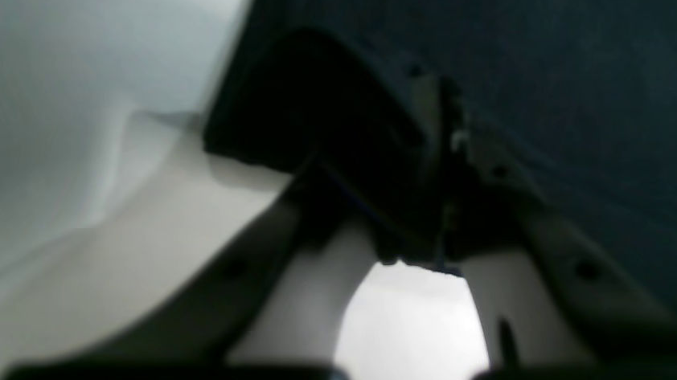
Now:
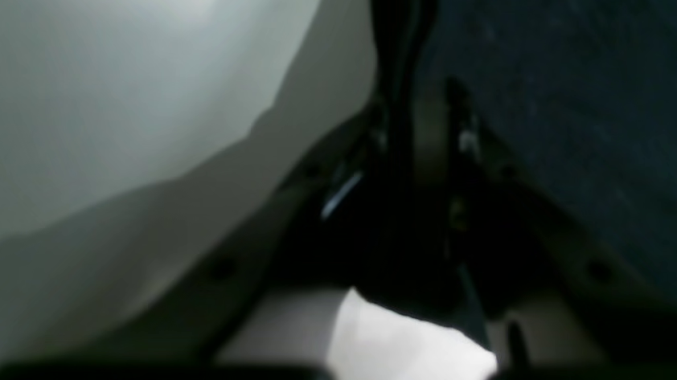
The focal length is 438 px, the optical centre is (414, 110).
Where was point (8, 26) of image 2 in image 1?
out of view
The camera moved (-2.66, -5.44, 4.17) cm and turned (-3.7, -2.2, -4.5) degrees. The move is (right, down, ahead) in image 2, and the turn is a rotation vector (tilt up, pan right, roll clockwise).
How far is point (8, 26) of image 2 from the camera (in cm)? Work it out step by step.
Same point in image 1: out of view, so can't triangulate
Depth: about 9.1 cm
